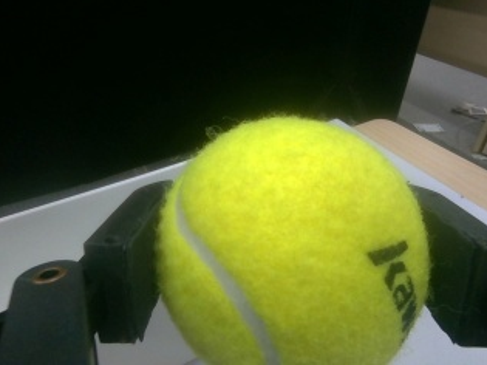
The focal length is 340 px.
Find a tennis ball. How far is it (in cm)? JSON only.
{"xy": [294, 262], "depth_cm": 5.9}
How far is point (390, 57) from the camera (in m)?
1.259
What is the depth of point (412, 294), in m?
0.069
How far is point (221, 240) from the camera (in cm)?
6.2
